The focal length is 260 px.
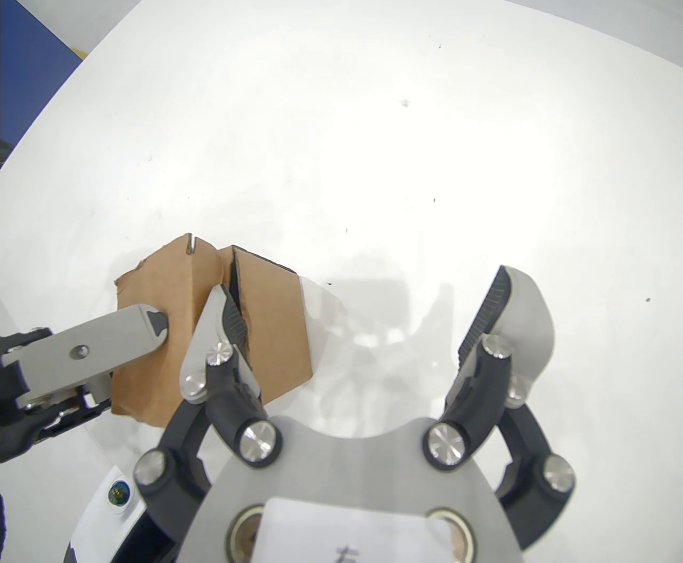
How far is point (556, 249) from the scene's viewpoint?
0.186m

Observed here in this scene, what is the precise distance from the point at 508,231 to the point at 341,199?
13.5 cm

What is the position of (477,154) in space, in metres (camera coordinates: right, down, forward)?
(0.109, -0.098, 0.213)

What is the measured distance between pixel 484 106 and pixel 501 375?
0.247 meters

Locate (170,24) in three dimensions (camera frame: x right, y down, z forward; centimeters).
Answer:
(-26.1, -36.0, 33.2)

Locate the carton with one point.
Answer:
[272,331]

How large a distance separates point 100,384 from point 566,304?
0.290 m

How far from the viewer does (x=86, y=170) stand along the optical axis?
0.286 metres

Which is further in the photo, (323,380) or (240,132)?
(240,132)

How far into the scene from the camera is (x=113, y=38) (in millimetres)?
354

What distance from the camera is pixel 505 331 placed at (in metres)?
0.076

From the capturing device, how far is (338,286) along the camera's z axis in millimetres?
204

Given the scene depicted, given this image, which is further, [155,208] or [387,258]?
[155,208]

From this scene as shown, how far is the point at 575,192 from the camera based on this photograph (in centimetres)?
19.3

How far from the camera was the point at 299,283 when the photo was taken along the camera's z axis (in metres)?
0.205

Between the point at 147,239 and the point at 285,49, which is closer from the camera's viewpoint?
the point at 147,239

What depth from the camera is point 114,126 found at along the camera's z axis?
0.971 feet

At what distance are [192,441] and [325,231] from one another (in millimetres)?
170
